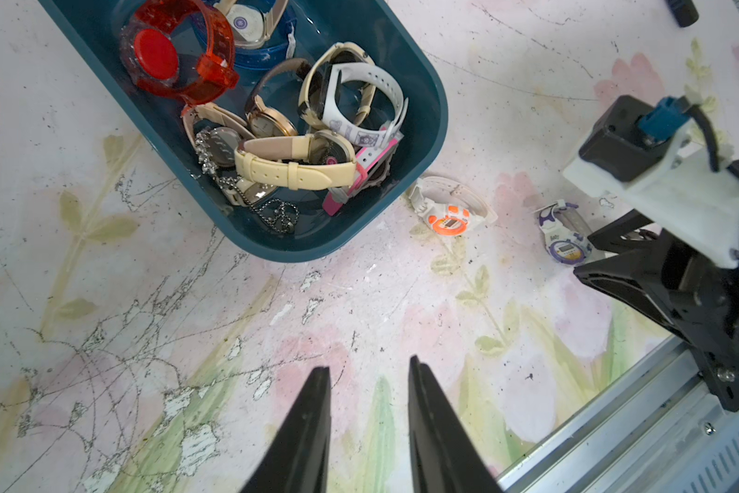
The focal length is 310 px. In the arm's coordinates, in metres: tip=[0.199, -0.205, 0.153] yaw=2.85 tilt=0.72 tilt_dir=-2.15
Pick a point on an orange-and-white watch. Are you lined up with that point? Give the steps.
Orange-and-white watch: at (448, 217)
Going straight down, the gripper lands at: (323, 324)
Error right in the picture: about 0.088 m
Error up in the picture: about 0.072 m
Picture right, in the arm's axes = (cos(yaw), sin(yaw)) = (cos(2.85), sin(2.85)) = (-0.958, 0.287)
Picture up, in the arm's axes = (-sin(yaw), cos(yaw)) = (-0.287, -0.958)
Move = error right * picture right + error up * picture up = 0.088 * (-0.958, 0.287) + 0.072 * (-0.287, -0.958) = (-0.105, -0.044) m
Target = tip + move = (0.199, -0.205) + (-0.105, -0.044) = (0.094, -0.249) m
Distance to move = sqrt((-0.105)^2 + (-0.044)^2) = 0.114 m
Lined up (within 0.02 m)? 0.114 >= 0.02, so no
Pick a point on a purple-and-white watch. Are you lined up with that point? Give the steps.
Purple-and-white watch: at (564, 244)
Going straight down, the gripper lands at: (323, 324)
Error right in the picture: about 0.201 m
Error up in the picture: about 0.057 m
Picture right, in the arm's axes = (cos(yaw), sin(yaw)) = (cos(2.85), sin(2.85)) = (-0.958, 0.287)
Picture up, in the arm's axes = (-sin(yaw), cos(yaw)) = (-0.287, -0.958)
Move = error right * picture right + error up * picture up = 0.201 * (-0.958, 0.287) + 0.057 * (-0.287, -0.958) = (-0.209, 0.003) m
Target = tip + move = (0.199, -0.205) + (-0.209, 0.003) = (-0.010, -0.202) m
Distance to move = sqrt((-0.209)^2 + 0.003^2) = 0.209 m
Lined up (within 0.02 m)? 0.209 >= 0.02, so no
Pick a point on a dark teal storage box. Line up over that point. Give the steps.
Dark teal storage box: at (433, 79)
Going straight down, the gripper lands at: (323, 324)
Error right in the picture: about 0.061 m
Error up in the picture: about 0.152 m
Picture right, in the arm's axes = (cos(yaw), sin(yaw)) = (cos(2.85), sin(2.85)) = (-0.958, 0.287)
Picture up, in the arm's axes = (-sin(yaw), cos(yaw)) = (-0.287, -0.958)
Move = error right * picture right + error up * picture up = 0.061 * (-0.958, 0.287) + 0.152 * (-0.287, -0.958) = (-0.102, -0.128) m
Target = tip + move = (0.199, -0.205) + (-0.102, -0.128) = (0.097, -0.333) m
Distance to move = sqrt((-0.102)^2 + (-0.128)^2) = 0.164 m
Lined up before the move (within 0.02 m)? 0.164 >= 0.02, so no
